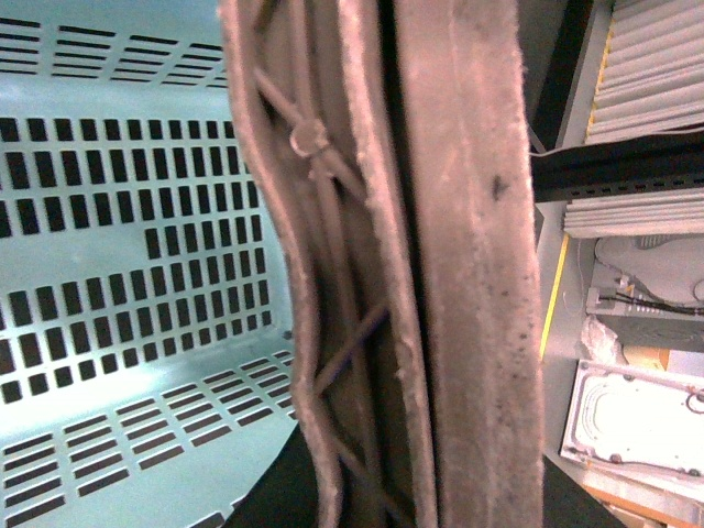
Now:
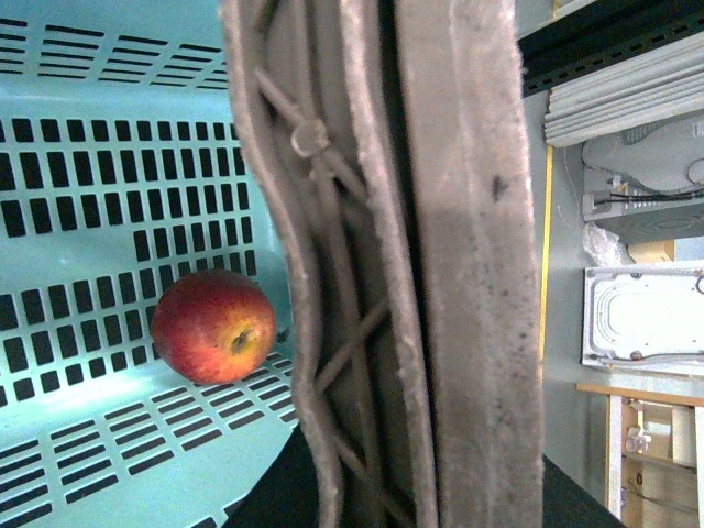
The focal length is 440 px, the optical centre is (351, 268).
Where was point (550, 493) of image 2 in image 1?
on the gripper
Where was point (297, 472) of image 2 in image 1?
on the gripper
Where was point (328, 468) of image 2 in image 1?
on the gripper
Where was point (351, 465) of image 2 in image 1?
on the gripper
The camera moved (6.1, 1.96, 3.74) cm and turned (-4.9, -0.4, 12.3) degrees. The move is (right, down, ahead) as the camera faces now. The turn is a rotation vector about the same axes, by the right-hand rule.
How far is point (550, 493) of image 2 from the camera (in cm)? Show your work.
Match in image 1: it moves with the camera, so can't triangulate
Depth ≈ 5.9 cm
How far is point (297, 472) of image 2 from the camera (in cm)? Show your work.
Match in image 1: it moves with the camera, so can't triangulate
Depth ≈ 6.2 cm
